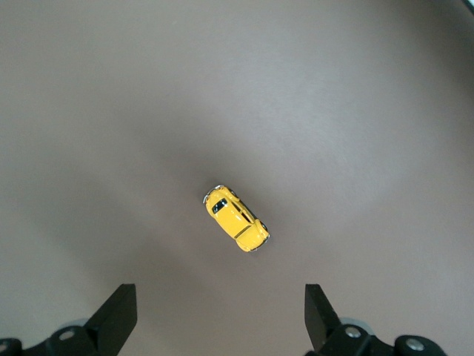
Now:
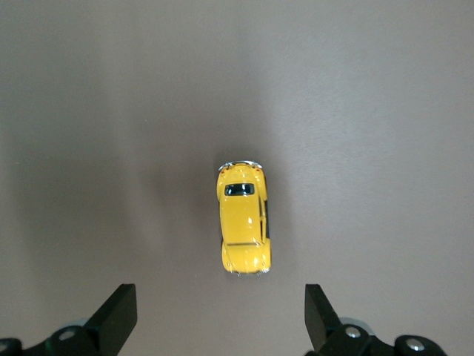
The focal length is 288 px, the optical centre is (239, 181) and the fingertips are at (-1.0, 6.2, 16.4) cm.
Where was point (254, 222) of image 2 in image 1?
[239, 216]
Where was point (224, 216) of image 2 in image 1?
[222, 224]
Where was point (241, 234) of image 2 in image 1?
[238, 226]
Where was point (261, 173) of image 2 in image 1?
[226, 188]
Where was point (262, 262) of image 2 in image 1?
[262, 234]
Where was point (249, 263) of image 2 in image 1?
[256, 240]
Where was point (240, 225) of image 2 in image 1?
[234, 222]
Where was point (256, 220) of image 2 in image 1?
[239, 214]
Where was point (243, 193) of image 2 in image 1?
[224, 205]
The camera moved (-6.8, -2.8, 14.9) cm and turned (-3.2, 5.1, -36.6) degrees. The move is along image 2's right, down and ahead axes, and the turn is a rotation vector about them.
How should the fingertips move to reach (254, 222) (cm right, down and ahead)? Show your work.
Match in image 1: (239, 216)
Lens distortion: small
Without the rotation = (239, 216) rotated by (3.2, -5.1, 36.6) degrees = (199, 186)
Parallax in x = 199 − 254 = -55 px
Pixels from centre = 199 − 239 = -40 px
Depth = (focal length × move right − pixels from centre × move ahead) ÷ parallax = (288 × (-6.8) − (-40) × 14.9) ÷ (-55) = (-1958.4 − (-596)) ÷ (-55) = -1362.4 ÷ (-55) = 24.8 cm
Right of the camera = (x − centre x) × depth ÷ focal length = (254 − 239) × 24.8 ÷ 288 = 1.3 cm
Down from the camera = (y − centre y) × depth ÷ focal length = (222 − 181) × 24.8 ÷ 288 = 3.5 cm
Offset = (right, down, depth) − fingertips = (1.3, 3.5, 24.8) − (-1.0, 6.2, 16.4) = (2.3, -2.7, 8.4) cm
Is that point where the fingertips would close? no
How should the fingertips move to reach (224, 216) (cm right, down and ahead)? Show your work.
Match in image 1: (222, 224)
Lens distortion: small
Without the rotation = (222, 224) rotated by (3.2, -5.1, 36.6) degrees = (180, 183)
Parallax in x = 180 − 224 = -44 px
Pixels from centre = 180 − 239 = -59 px
Depth = (focal length × move right − pixels from centre × move ahead) ÷ parallax = (288 × (-6.8) − (-59) × 14.9) ÷ (-44) = (-1958.4 − (-879.1)) ÷ (-44) = -1079.3 ÷ (-44) = 24.5 cm
Right of the camera = (x − centre x) × depth ÷ focal length = (224 − 239) × 24.5 ÷ 288 = -1.3 cm
Down from the camera = (y − centre y) × depth ÷ focal length = (216 − 181) × 24.5 ÷ 288 = 3.0 cm
Offset = (right, down, depth) − fingertips = (-1.3, 3.0, 24.5) − (-1.0, 6.2, 16.4) = (-0.3, -3.2, 8.1) cm
Is that point where the fingertips would close? no
